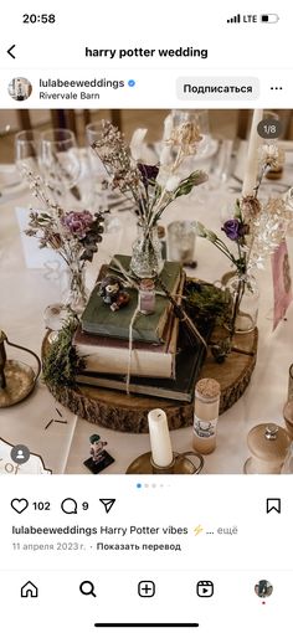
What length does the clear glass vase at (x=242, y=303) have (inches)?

3.5

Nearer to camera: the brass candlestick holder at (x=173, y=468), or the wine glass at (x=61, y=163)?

brass candlestick holder

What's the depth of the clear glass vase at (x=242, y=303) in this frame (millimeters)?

1517

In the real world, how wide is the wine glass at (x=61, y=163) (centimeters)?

7.3

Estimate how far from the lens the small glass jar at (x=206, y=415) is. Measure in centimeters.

133.0

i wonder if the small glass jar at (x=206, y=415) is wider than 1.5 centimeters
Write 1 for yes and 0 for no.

1

